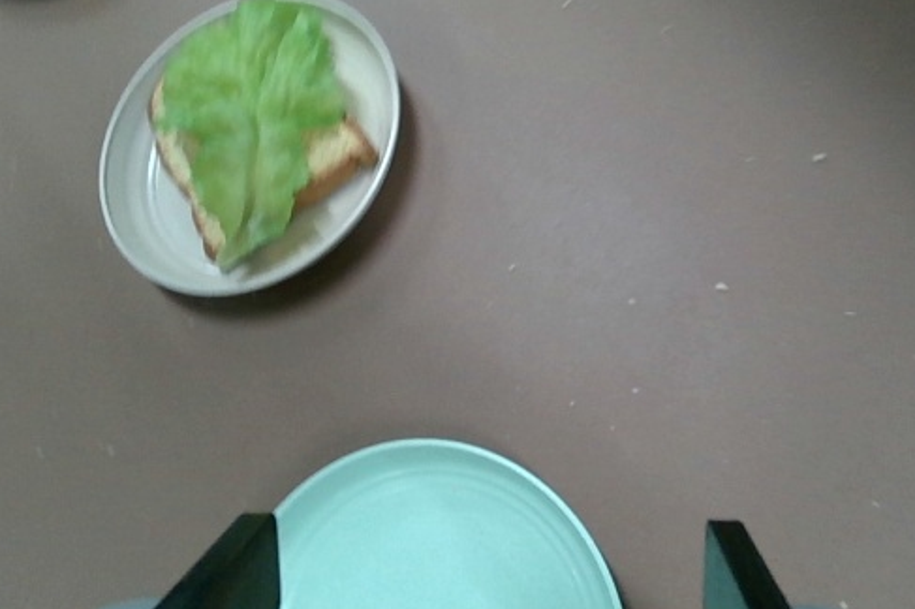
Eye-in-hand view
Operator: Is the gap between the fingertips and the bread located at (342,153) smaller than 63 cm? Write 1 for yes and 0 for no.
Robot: 1
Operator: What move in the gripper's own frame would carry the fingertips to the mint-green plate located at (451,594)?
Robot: left 3.3 cm, down 11.8 cm, forward 17.3 cm
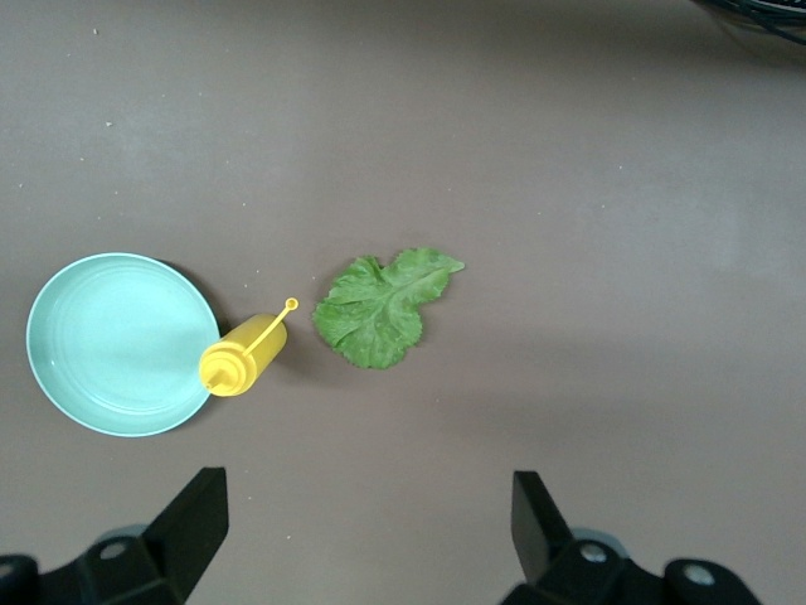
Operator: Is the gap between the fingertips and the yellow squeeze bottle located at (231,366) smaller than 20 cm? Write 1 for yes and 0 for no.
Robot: 0
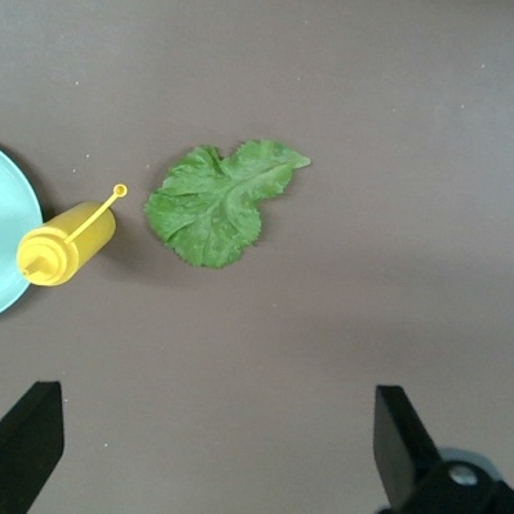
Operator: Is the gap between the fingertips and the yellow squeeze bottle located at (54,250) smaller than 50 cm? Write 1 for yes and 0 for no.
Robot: 1
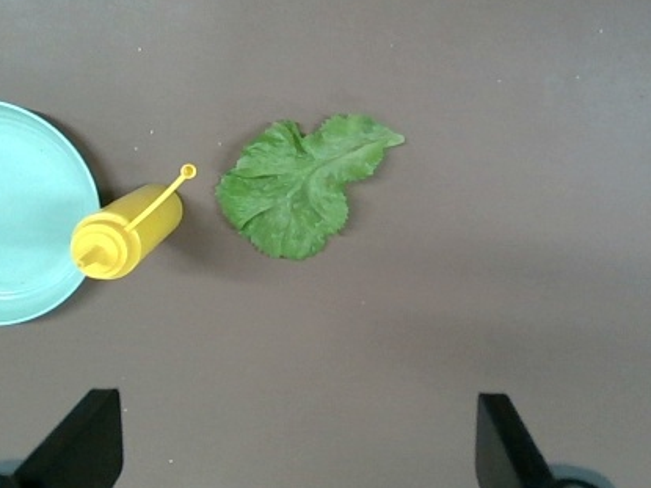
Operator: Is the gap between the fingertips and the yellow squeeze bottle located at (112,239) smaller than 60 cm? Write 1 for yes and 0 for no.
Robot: 1
